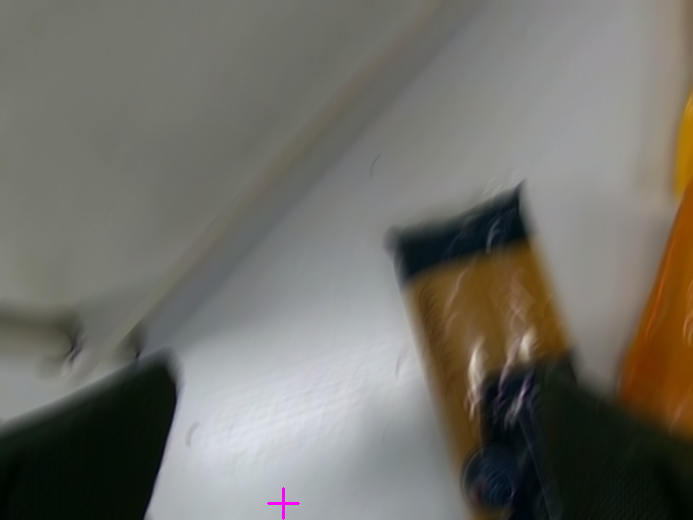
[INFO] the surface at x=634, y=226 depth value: 14.1 inches
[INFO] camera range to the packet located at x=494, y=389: 12.6 inches
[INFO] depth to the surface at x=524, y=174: 14.7 inches
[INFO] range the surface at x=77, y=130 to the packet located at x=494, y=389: 10.4 inches
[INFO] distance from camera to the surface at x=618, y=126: 14.6 inches
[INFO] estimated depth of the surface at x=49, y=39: 14.1 inches
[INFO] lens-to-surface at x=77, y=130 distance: 13.5 inches
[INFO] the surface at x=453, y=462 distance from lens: 13.4 inches
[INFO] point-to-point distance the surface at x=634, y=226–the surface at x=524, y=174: 2.8 inches
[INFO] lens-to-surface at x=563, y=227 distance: 14.3 inches
